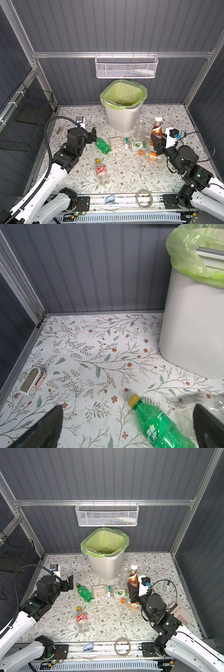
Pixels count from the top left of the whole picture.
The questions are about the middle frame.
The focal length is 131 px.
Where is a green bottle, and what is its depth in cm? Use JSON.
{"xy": [158, 429], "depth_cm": 25.4}
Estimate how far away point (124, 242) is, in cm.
41.9
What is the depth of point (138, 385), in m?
0.371
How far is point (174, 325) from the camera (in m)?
0.293
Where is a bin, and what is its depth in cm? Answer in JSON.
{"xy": [213, 331], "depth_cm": 25.5}
